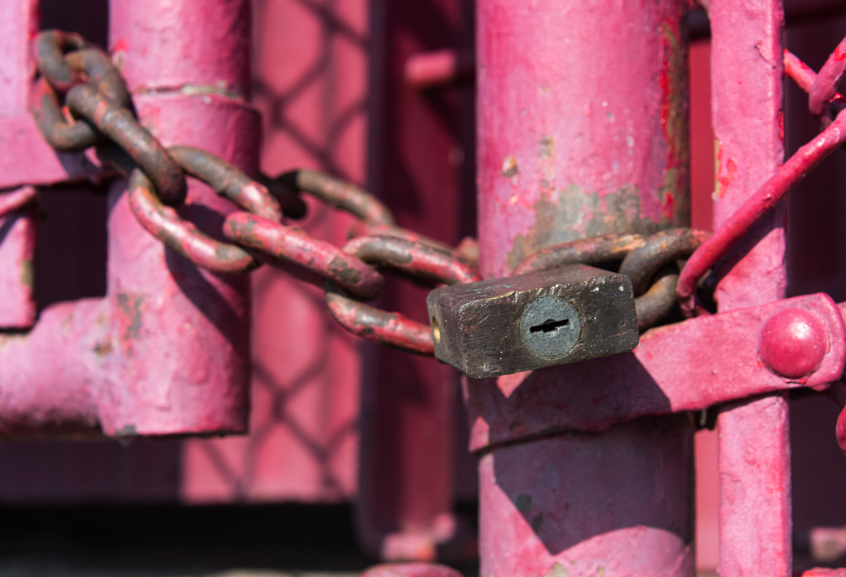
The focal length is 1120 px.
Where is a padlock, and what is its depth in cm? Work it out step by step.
Position in the image: (533, 320)
Edge pixels: (433, 331), (633, 309)
Span in pixels = sqrt((633 - 433)^2 + (331 - 309)^2) = 201 px
Real span: about 6.0 cm
Depth = focal length * real span / span in pixels = 1120 * 6.0 / 201 = 33.4 cm
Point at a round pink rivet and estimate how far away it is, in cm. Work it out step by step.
Position in the image: (794, 343)
Edge pixels: (771, 368), (819, 315)
Span in pixels = sqrt((819 - 771)^2 + (368 - 315)^2) = 72 px
Real span: about 2.2 cm
Depth = focal length * real span / span in pixels = 1120 * 2.2 / 72 = 34.2 cm
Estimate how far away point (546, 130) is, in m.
0.385
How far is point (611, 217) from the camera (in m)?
0.380
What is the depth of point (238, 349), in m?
0.447
